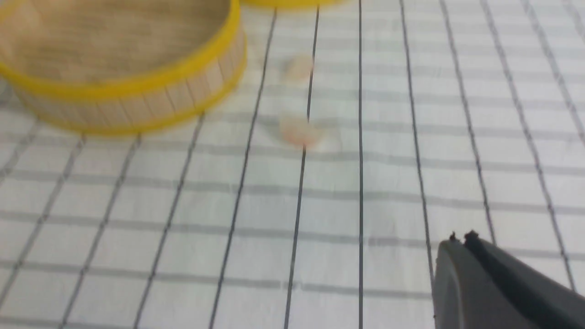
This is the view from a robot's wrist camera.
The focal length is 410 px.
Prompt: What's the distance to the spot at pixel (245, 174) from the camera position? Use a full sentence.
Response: Relative to the camera, the spot at pixel (245, 174) sits at a depth of 32.0 cm.

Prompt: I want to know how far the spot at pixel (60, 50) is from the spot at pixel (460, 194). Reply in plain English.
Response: Straight-line distance, the spot at pixel (60, 50) to the spot at pixel (460, 194): 34.5 cm.

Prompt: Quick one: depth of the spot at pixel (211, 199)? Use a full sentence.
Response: From the look of it, the spot at pixel (211, 199) is 30.9 cm from the camera.

